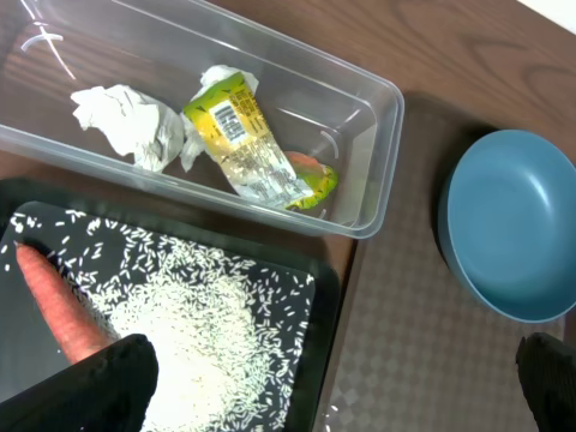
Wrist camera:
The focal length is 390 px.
[request] Quick check: fingertips to the black tray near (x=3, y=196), along the approach axis, how far? Measure in centimeters. No need to be exact.
[reply] 20
[request] The carrot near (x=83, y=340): left or right of the hand?
[reply] left
[request] The black tray left of the gripper? Return a boolean.
[reply] true
[request] Would moving the gripper 20 cm in its pointing direction leave it still before the carrot? Return a boolean.
[reply] false
